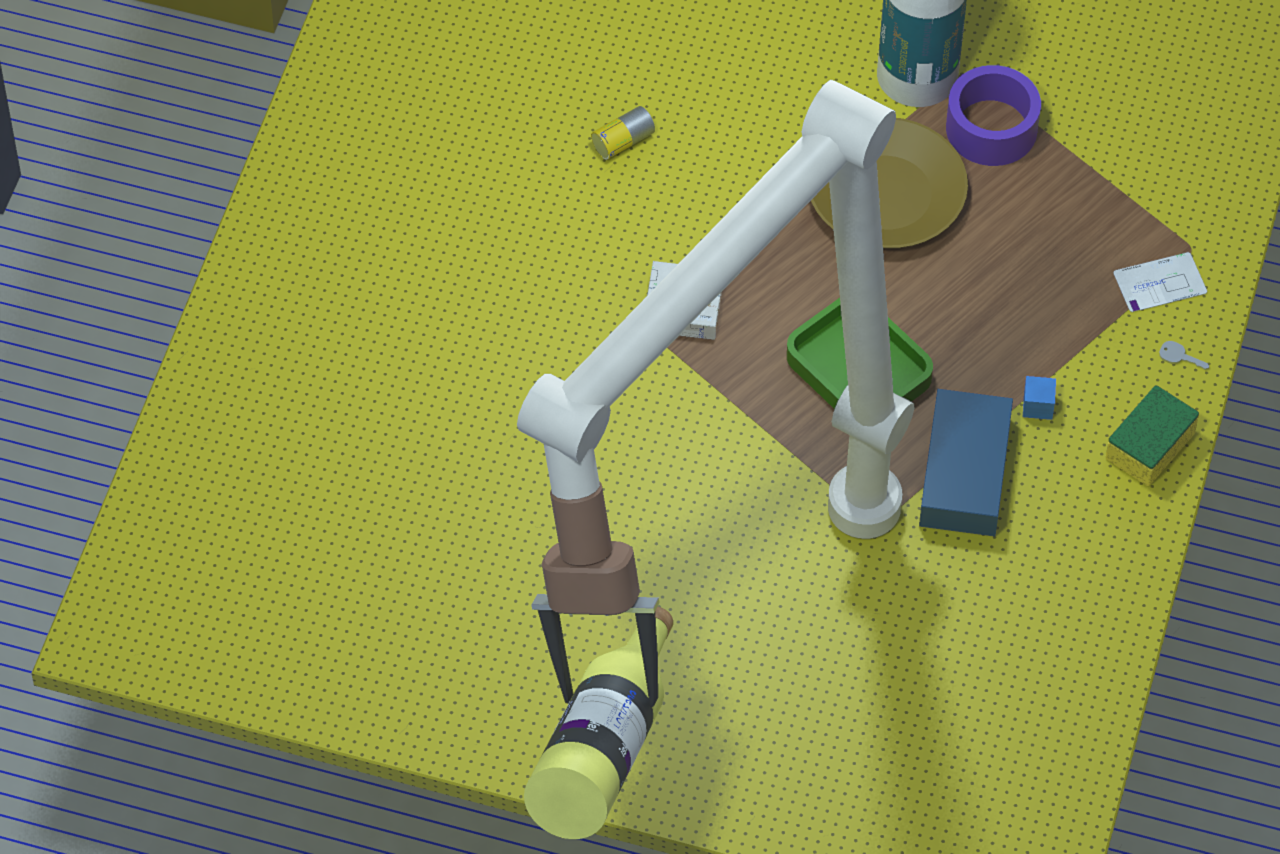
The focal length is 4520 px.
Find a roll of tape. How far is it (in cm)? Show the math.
Position in the image: (993, 89)
Opposite edges: (986, 165), (1000, 66)
Apparent size = sqrt((1000 - 986)^2 + (165 - 66)^2) = 100 px
Actual size ≈ 11.0 cm
Distance = focal length * actual size / apparent size = 4520 * 11.0 / 100 = 497.2 cm
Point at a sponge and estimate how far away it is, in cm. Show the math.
Position in the image: (1152, 435)
Opposite edges: (1122, 469), (1181, 401)
Apparent size = sqrt((1181 - 1122)^2 + (469 - 401)^2) = 90 px
Actual size ≈ 9.3 cm
Distance = focal length * actual size / apparent size = 4520 * 9.3 / 90 = 467.1 cm
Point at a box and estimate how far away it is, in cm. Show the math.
Position in the image: (966, 462)
Opposite edges: (928, 457), (1003, 467)
Apparent size = sqrt((1003 - 928)^2 + (467 - 457)^2) = 76 px
Actual size ≈ 7.7 cm
Distance = focal length * actual size / apparent size = 4520 * 7.7 / 76 = 457.9 cm
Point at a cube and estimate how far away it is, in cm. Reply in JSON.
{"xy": [1039, 397], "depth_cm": 462.0}
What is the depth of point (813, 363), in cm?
467.4
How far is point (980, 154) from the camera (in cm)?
480.1
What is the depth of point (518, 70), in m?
4.879
